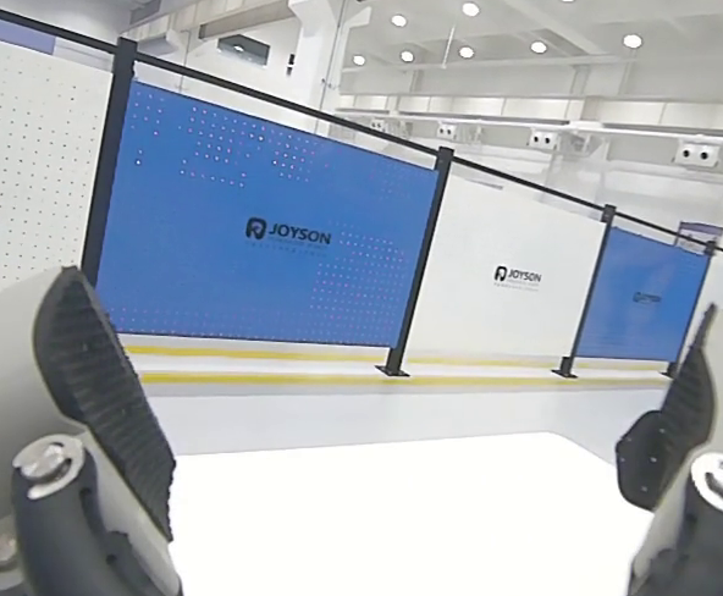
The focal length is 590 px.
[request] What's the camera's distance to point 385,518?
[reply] Estimated at 1.8 ft.
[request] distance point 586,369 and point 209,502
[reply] I'd say 12.8 ft.
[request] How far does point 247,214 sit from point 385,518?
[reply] approx 6.5 ft
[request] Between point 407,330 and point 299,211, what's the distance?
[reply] That's roughly 2.9 ft.
